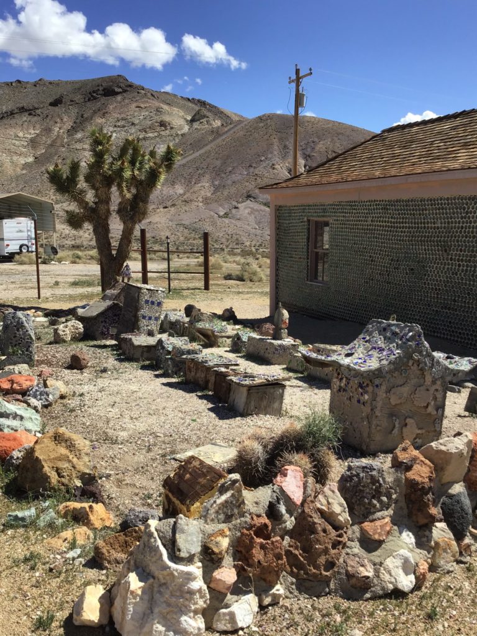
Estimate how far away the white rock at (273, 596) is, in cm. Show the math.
Endpoints: (259, 604), (284, 590)
Real size ≈ 19.6 cm
Size in the image = √((284 - 259)² + (604 - 590)²) = 29 px
Focal length ≈ 590 px
Distance from the camera = focal length · real size / size in the image = 590 · 19.6 / 29 = 398.8 cm
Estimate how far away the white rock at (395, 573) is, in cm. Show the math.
Endpoints: (402, 549), (402, 592)
Real size ≈ 31.7 cm
Size in the image = 592 - 549 = 43 px
Distance from the camera = focal length · real size / size in the image = 590 · 31.7 / 43 = 435.0 cm
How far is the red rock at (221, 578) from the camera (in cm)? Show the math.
Endpoints: (230, 567), (219, 592)
Real size ≈ 18.0 cm
Size in the image = √((230 - 219)² + (592 - 567)²) = 27 px
Distance from the camera = focal length · real size / size in the image = 590 · 18.0 / 27 = 393.3 cm
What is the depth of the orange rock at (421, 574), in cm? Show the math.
Endpoints: (421, 559), (421, 587)
Real size ≈ 21.1 cm
Size in the image = 587 - 559 = 28 px
Distance from the camera = focal length · real size / size in the image = 590 · 21.1 / 28 = 444.6 cm
